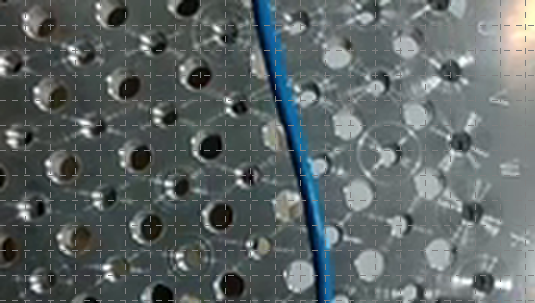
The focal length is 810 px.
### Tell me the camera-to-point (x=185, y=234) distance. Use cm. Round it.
23

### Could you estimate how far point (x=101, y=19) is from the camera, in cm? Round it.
24

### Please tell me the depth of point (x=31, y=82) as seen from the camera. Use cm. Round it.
23

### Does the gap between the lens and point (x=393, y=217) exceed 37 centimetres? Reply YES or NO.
NO

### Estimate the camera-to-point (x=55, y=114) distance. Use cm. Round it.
23

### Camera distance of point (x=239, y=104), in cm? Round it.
23

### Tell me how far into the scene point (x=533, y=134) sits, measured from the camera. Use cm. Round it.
23

